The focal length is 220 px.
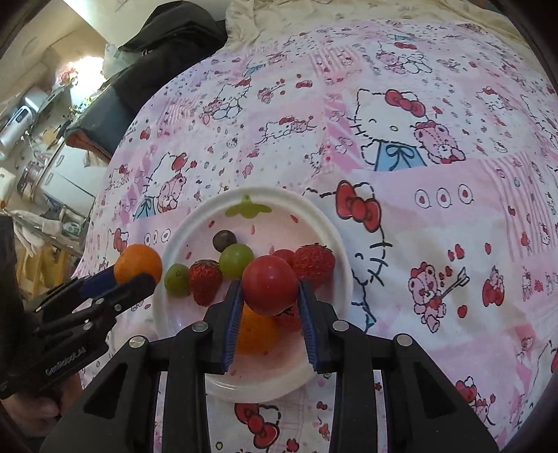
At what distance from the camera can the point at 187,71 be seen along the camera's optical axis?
0.432 m

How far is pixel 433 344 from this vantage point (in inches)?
4.13

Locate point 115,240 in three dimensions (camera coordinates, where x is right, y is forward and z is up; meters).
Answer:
(-0.243, 0.275, -0.014)

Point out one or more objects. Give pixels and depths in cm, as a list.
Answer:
- red tomato [270, 284]: 10.6 cm
- dark grape [223, 240]: 20.9 cm

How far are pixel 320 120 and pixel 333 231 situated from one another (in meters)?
0.147

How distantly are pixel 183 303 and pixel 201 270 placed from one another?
0.056 meters

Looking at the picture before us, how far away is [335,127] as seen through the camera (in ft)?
0.679

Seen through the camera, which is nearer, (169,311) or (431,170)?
(431,170)

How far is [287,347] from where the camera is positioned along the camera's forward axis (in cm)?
15.6

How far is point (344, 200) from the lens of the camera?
17.2 centimetres

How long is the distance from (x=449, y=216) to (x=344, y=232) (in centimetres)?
9.2

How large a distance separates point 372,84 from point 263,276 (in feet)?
0.916

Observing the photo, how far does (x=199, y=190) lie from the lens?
0.253m

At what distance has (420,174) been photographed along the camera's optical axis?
0.484ft

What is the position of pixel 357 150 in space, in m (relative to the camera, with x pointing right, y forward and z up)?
(0.083, 0.182, 0.077)

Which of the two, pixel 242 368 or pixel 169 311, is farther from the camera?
pixel 169 311

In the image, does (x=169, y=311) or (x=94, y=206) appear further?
(x=94, y=206)

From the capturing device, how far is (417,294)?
0.415 feet
